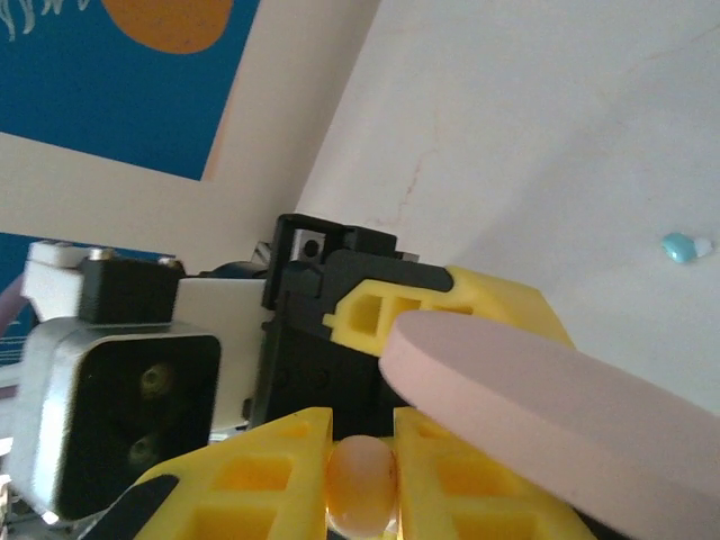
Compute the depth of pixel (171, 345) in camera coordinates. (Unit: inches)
4.2
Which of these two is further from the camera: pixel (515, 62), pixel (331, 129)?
pixel (331, 129)
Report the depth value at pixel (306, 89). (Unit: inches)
25.4
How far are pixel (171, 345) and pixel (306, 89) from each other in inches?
24.0
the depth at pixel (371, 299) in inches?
4.7
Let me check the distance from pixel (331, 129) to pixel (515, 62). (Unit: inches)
11.0
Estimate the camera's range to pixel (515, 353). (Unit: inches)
2.7
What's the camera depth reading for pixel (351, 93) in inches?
23.6
